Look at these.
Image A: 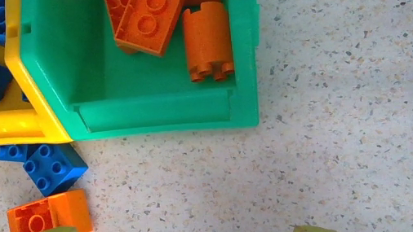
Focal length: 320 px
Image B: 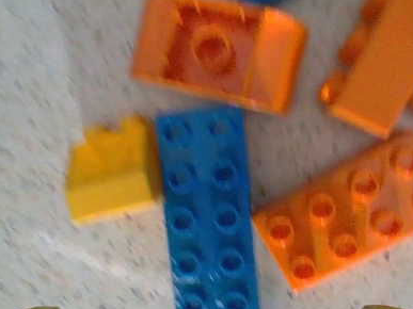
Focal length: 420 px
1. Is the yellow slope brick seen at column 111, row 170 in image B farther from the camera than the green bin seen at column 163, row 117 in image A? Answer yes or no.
no
